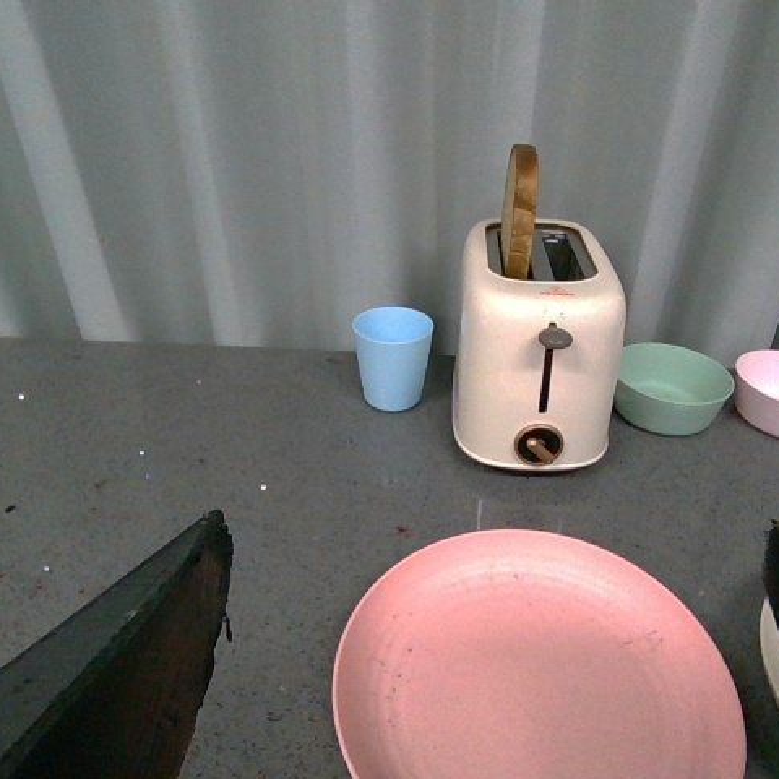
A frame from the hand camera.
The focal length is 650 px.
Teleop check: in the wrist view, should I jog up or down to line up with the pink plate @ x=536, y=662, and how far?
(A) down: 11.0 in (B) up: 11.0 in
A
